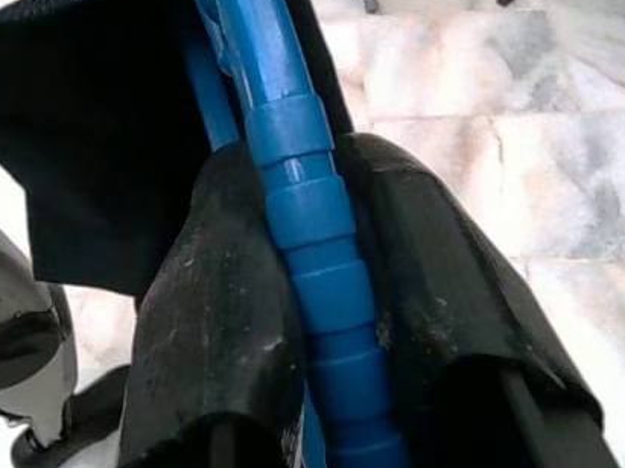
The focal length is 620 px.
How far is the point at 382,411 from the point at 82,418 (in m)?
0.74

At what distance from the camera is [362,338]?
0.07 metres

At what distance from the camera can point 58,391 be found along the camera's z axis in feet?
1.84

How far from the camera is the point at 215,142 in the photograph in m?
0.10

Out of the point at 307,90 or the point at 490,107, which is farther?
the point at 490,107

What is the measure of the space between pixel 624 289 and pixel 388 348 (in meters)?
0.89

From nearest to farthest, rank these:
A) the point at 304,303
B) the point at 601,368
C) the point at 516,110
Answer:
1. the point at 304,303
2. the point at 601,368
3. the point at 516,110

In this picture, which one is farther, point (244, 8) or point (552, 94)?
point (552, 94)

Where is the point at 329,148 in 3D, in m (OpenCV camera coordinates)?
(0.002, -0.010, 0.072)

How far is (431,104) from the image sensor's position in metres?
1.04

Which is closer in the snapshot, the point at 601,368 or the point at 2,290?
the point at 2,290

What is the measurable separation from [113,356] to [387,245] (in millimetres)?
809

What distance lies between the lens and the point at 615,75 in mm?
1061

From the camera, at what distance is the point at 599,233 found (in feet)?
2.97

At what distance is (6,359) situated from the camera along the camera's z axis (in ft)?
1.44

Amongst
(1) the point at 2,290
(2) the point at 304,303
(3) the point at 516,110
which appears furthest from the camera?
(3) the point at 516,110

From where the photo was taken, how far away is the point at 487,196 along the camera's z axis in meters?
0.94

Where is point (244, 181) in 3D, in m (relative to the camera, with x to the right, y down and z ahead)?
(-0.009, -0.007, 0.078)

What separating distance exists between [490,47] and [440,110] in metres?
0.18

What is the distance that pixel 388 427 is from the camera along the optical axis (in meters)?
0.07

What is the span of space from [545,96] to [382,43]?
29.2cm

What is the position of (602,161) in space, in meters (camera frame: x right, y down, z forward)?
(0.436, -0.111, 0.968)
